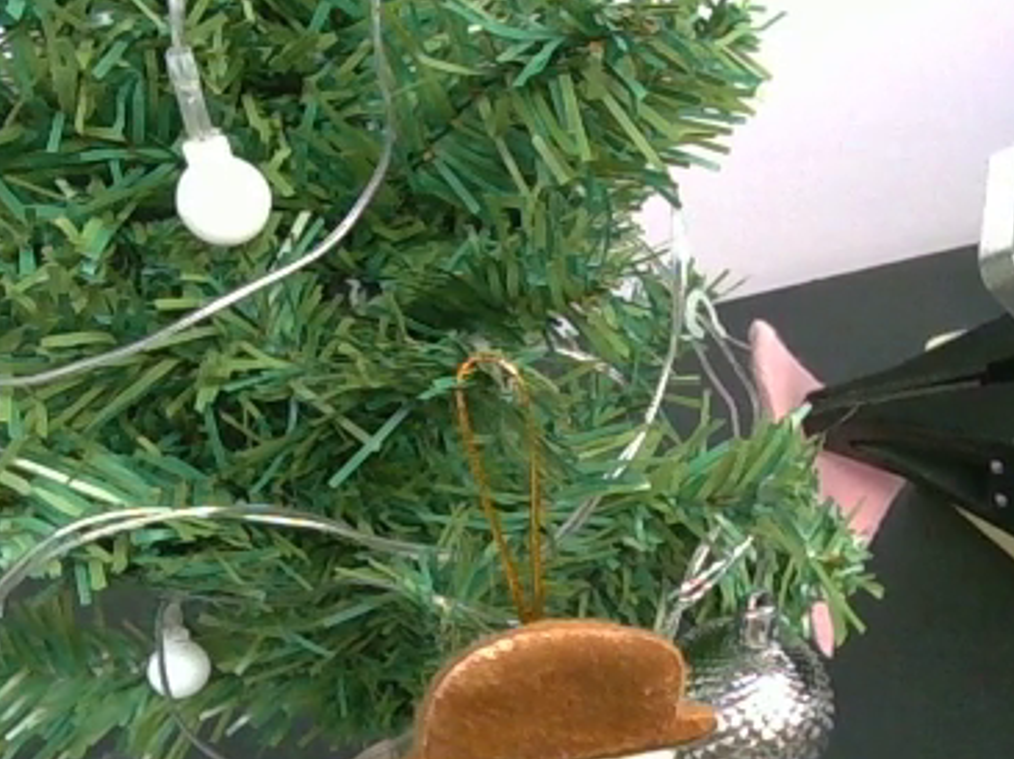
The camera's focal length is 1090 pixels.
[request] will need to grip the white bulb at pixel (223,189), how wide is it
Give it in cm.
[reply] Around 1.6 cm across.
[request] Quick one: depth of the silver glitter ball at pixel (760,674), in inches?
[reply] The depth is 10.3 in.
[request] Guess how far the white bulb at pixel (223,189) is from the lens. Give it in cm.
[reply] 18.1 cm.
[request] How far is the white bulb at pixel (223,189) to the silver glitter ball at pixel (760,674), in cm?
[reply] Straight line: 16.0 cm.
